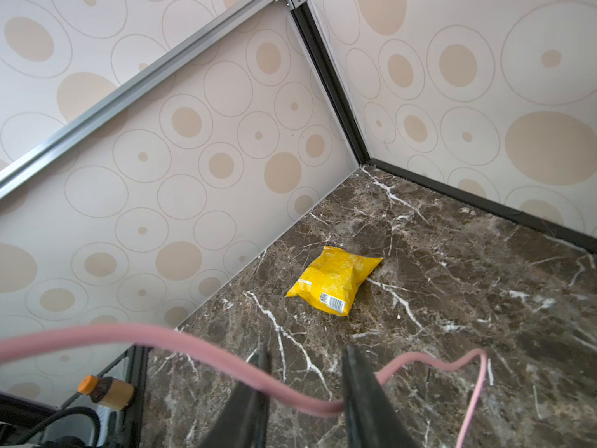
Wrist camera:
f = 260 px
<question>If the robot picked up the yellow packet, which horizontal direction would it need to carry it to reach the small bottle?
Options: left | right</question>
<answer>left</answer>
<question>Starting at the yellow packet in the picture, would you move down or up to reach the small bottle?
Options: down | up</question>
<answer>down</answer>
